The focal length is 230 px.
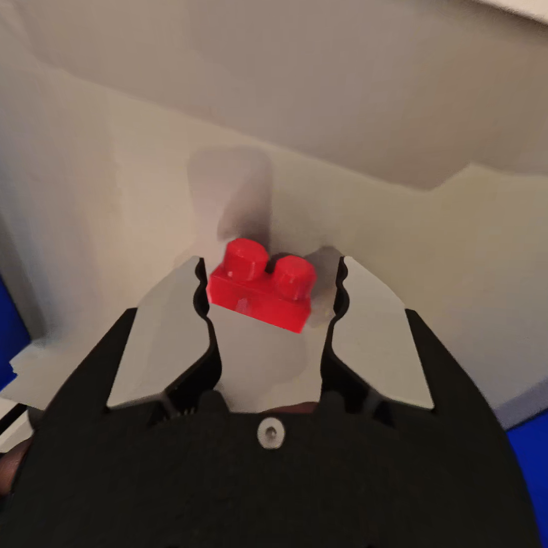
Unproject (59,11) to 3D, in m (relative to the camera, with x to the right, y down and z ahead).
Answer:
(-0.101, -0.123, 0.108)

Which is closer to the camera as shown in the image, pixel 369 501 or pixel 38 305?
pixel 369 501

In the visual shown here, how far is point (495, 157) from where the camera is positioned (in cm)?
11.2

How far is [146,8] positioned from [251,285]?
13.7 centimetres

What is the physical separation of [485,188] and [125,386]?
0.17 metres

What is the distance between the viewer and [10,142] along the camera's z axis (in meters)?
0.14

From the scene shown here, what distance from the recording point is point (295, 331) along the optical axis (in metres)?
0.14

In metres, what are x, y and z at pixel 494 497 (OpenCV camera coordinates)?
(0.042, 0.043, 0.044)

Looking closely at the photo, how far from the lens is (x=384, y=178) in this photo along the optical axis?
4.85 inches

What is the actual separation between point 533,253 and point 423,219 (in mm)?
65

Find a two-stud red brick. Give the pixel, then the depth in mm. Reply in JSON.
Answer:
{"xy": [261, 292], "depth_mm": 135}

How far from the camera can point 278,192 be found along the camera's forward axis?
0.14 metres

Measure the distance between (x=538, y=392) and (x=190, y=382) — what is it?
264mm

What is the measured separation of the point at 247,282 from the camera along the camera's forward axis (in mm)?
137

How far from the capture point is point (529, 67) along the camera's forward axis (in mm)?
95

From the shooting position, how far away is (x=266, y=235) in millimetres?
150

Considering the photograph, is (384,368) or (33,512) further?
(384,368)

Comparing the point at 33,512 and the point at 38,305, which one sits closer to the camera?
the point at 33,512
